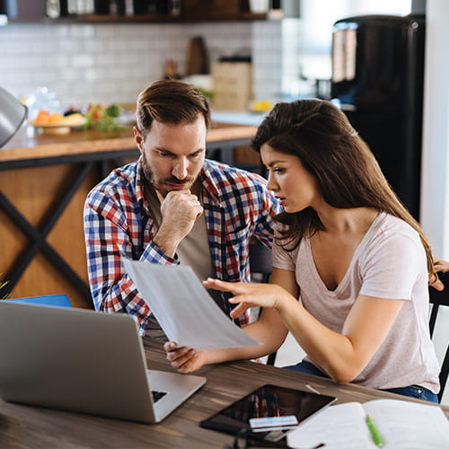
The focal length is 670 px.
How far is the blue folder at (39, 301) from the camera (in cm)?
162.8
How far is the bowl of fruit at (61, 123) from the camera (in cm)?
403.9
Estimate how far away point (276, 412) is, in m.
1.272
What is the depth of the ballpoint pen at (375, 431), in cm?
117.2
